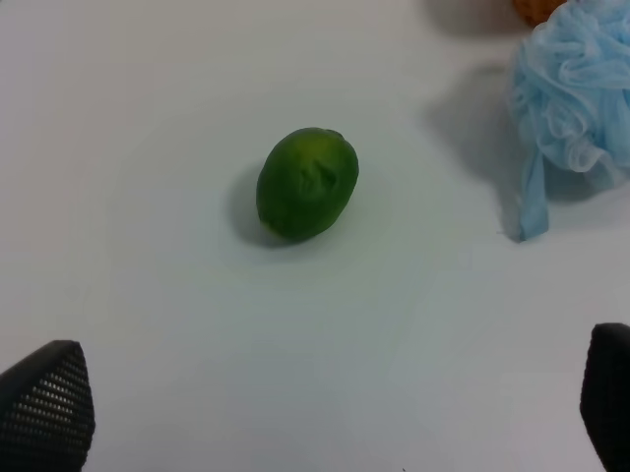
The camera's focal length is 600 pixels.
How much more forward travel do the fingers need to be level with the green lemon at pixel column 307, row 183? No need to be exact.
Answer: About 18 cm
